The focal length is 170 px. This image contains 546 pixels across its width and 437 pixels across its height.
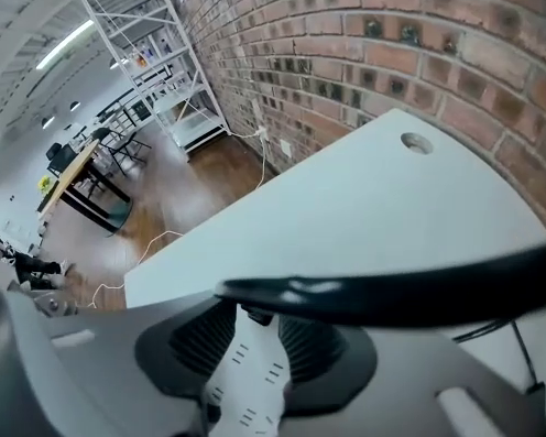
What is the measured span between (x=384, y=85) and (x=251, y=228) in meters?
0.408

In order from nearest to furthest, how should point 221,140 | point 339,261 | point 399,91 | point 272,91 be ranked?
point 339,261, point 399,91, point 272,91, point 221,140

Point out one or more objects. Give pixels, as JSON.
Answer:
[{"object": "white power strip", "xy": [241, 392]}, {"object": "black cable", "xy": [405, 286]}]

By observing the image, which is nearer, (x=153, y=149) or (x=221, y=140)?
(x=221, y=140)

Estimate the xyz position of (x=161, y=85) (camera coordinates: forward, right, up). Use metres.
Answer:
(1.538, -1.464, 1.764)

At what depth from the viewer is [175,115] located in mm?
1872

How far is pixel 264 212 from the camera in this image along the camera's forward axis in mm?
207

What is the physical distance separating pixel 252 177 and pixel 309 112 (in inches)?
35.18

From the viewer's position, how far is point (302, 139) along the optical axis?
0.686 metres

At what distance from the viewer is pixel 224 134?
70.10 inches

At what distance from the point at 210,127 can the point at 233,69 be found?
106.2cm

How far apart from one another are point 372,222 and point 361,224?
0.013m

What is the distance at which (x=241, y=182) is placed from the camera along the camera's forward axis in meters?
1.372

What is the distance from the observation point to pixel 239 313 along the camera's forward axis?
136mm

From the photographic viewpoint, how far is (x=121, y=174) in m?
2.055

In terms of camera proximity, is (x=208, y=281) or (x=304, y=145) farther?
(x=304, y=145)

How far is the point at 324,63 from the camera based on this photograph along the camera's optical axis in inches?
13.34

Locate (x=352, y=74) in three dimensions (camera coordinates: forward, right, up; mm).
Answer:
(303, 201, 344)
